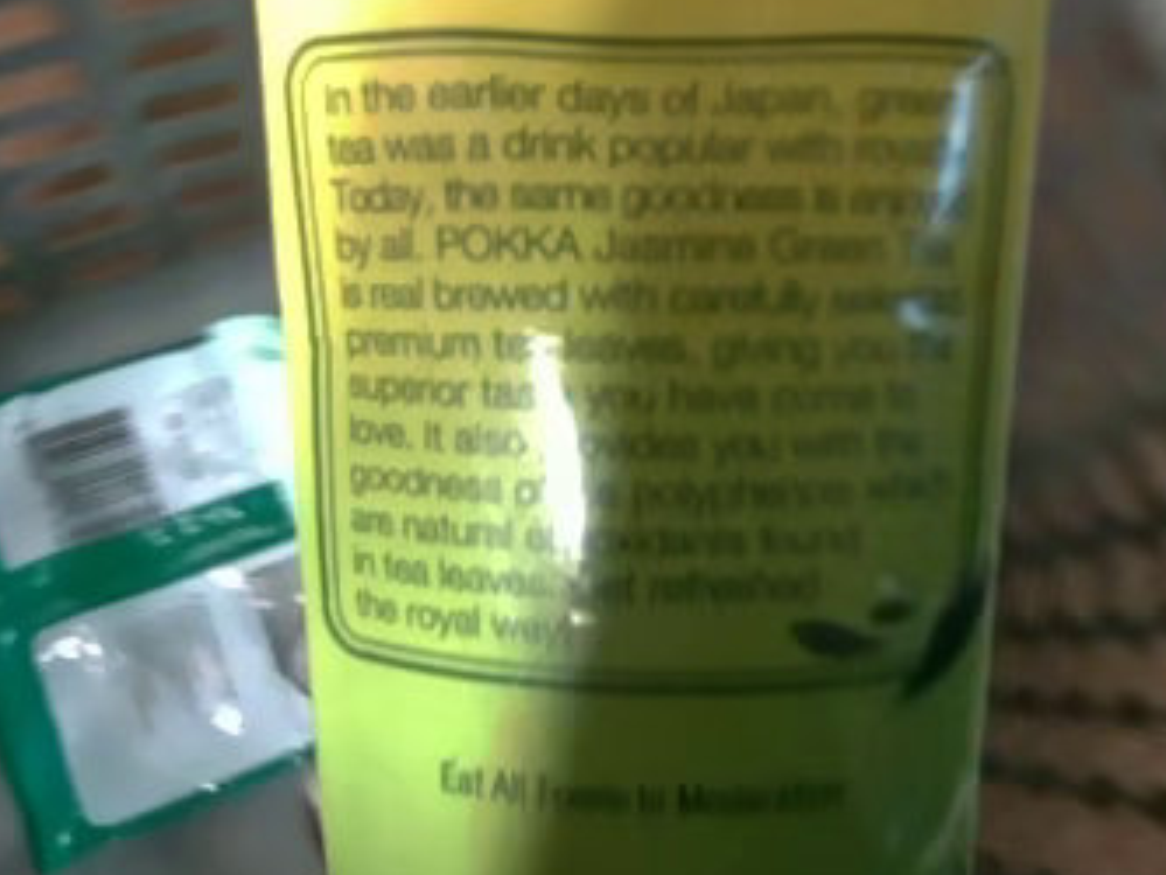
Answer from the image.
From where the picture was taken, the small barcode located at (x=89, y=460) is about 0.345 m away.
Width-wise, the small barcode located at (x=89, y=460) comes in at 0.030 m.
